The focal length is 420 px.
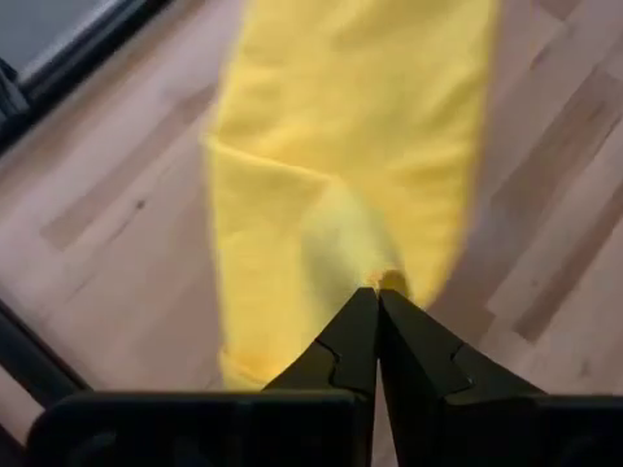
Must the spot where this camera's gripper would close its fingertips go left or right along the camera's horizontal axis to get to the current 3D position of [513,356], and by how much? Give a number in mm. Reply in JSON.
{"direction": "right", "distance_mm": 127}

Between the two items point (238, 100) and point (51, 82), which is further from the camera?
point (51, 82)

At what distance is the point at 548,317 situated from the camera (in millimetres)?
296

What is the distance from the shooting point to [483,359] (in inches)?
2.56

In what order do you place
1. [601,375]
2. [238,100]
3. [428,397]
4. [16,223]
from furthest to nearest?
[16,223] > [601,375] > [238,100] > [428,397]

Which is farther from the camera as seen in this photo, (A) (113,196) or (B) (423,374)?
(A) (113,196)

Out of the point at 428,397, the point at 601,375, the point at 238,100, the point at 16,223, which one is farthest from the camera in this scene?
the point at 16,223

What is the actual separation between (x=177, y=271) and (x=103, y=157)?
0.113 m

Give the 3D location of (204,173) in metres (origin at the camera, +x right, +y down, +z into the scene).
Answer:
(-0.083, -0.047, 0.338)

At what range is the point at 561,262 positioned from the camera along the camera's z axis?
0.999ft

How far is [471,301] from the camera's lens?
0.991 feet

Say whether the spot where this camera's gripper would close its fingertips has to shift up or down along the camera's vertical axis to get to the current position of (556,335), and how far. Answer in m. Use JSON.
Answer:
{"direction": "down", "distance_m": 0.055}

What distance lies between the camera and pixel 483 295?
30.2cm

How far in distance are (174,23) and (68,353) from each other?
0.279m

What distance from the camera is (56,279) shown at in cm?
32.4

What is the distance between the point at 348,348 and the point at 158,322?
27.2 centimetres

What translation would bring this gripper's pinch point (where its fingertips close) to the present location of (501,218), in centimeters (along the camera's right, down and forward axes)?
(12.9, -3.2, 20.7)

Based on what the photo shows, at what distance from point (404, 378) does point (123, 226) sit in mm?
304

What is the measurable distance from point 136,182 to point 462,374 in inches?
12.83

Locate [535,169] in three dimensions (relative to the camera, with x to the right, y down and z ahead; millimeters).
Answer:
(180, -52, 323)

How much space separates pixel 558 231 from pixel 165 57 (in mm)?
351

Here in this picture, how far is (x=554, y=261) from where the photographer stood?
30.5 centimetres

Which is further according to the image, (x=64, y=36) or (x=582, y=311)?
(x=64, y=36)

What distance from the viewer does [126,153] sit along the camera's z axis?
13.62 inches

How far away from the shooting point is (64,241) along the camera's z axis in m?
0.331

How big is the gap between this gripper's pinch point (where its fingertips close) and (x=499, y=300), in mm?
229

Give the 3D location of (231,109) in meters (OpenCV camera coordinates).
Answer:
(-0.046, -0.073, 0.253)
